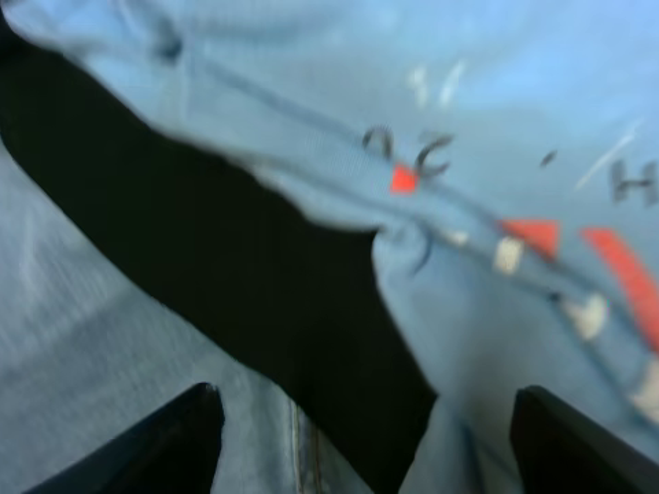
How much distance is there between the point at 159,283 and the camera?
0.509 feet

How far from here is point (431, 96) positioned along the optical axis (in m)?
0.137

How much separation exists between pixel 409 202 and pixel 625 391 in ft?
0.241

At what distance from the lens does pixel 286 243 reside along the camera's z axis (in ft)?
0.484

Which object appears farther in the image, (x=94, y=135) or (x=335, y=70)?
(x=94, y=135)

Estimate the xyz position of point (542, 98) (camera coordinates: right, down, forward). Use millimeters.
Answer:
(66, -46, 131)

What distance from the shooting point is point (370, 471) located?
126mm

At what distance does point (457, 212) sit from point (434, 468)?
71 millimetres

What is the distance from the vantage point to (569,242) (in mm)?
110

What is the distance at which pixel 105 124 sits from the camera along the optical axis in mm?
179

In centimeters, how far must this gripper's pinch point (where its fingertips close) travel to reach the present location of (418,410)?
3.5

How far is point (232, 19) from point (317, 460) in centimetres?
15.0

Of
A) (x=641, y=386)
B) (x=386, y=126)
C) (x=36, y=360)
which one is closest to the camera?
(x=641, y=386)

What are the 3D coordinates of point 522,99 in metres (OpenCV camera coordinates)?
(0.060, -0.045, 0.132)

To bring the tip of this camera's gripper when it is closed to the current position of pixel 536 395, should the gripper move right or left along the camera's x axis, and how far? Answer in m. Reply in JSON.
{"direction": "right", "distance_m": 0.032}

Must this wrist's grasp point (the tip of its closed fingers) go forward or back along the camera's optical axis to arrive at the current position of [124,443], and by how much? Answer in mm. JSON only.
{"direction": "back", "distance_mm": 26}

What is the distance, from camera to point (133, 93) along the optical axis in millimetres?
177

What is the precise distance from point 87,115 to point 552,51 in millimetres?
172

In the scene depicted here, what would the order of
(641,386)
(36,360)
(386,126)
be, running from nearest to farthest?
(641,386)
(386,126)
(36,360)

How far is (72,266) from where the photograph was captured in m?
0.183

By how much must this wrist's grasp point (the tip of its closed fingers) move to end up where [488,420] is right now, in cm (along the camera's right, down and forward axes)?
(3.5, 1.3, 2.3)

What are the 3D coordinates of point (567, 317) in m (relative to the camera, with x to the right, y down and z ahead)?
(0.062, 0.018, 0.111)

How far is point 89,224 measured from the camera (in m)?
0.166

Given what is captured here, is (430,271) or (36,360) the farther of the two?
(36,360)

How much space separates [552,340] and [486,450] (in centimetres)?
3.5

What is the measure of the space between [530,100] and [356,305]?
0.082m

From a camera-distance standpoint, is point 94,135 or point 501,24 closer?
point 501,24
